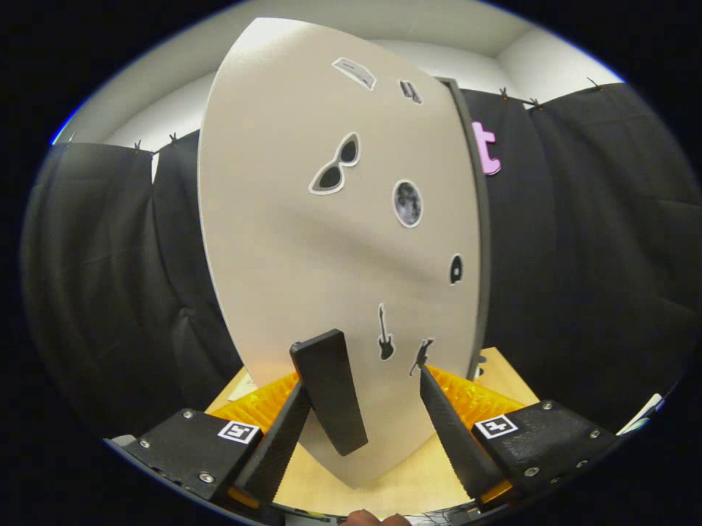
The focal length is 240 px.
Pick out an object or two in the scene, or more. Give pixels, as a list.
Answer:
- dark strip [482, 218]
- light wooden tabletop [396, 482]
- pale shoe cabinet door [301, 241]

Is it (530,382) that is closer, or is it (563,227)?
(563,227)

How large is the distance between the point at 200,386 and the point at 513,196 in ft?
5.481

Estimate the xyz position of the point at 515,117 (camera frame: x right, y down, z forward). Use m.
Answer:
(0.702, -0.752, 0.663)

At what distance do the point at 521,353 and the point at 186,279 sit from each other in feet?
5.267

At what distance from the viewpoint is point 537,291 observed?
2.638 ft

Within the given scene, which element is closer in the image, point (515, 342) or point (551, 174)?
point (551, 174)

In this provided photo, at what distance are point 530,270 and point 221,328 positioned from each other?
1.356 meters

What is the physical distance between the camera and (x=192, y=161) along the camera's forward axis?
80.7cm

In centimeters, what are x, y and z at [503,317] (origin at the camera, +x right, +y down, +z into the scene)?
(66.5, 26.9, 87.2)

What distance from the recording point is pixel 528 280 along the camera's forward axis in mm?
813

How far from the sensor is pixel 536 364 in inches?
33.22

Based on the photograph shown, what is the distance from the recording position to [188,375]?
0.790 m

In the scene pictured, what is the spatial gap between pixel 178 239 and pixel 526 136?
159.8 cm

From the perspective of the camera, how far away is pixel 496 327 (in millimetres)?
888

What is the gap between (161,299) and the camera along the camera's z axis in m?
0.804

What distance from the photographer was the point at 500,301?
0.863 meters
